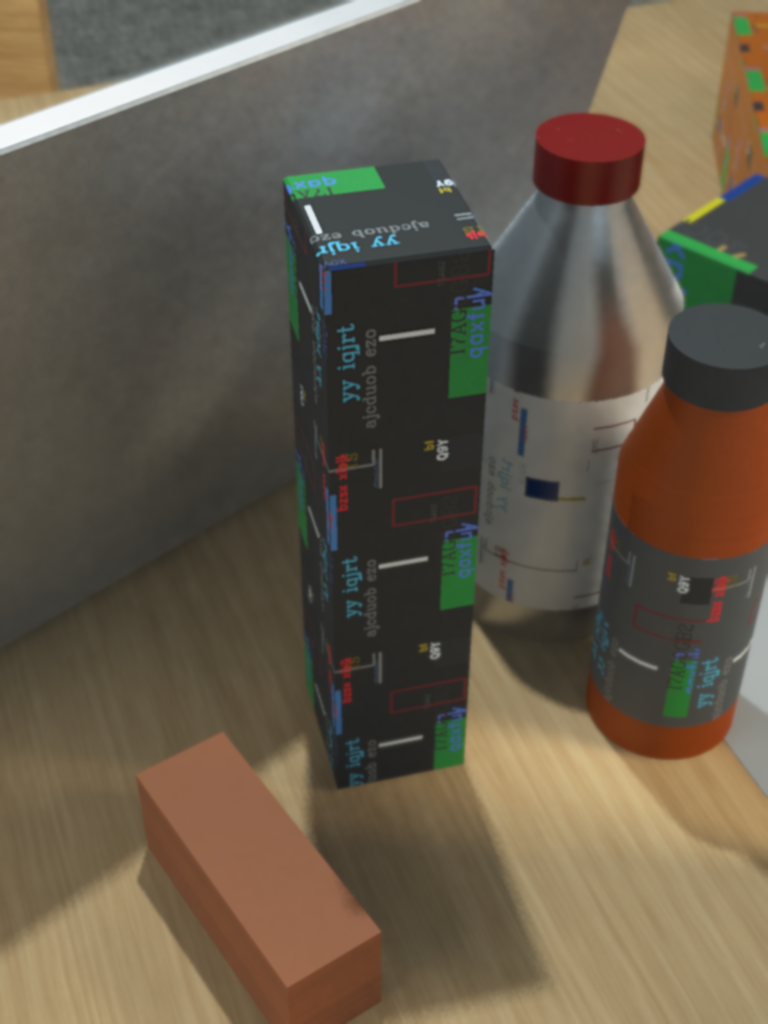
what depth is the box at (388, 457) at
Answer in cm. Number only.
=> 35.4
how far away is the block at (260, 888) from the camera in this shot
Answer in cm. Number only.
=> 36.7
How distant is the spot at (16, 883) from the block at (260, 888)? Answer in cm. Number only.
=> 8.2
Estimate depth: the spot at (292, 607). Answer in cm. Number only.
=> 49.1
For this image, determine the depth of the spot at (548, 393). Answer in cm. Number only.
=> 41.4
